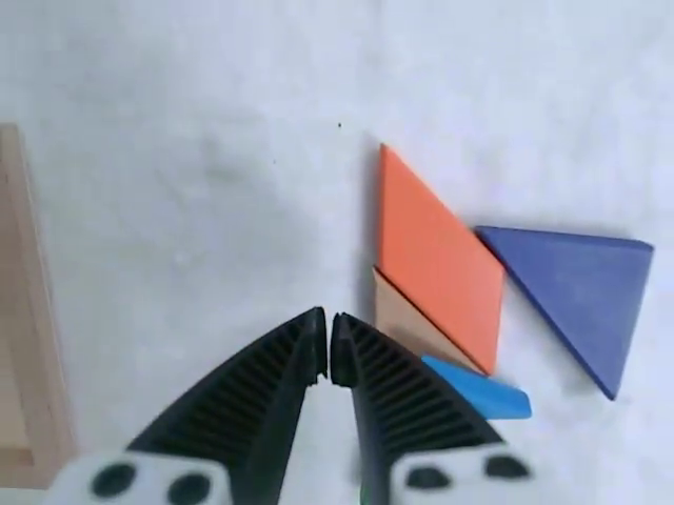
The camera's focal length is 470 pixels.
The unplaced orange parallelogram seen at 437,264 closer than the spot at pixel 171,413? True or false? False
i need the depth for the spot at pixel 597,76 0.122 meters
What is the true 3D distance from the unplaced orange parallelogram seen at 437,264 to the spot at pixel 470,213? 0.018 meters
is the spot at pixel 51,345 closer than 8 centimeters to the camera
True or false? False
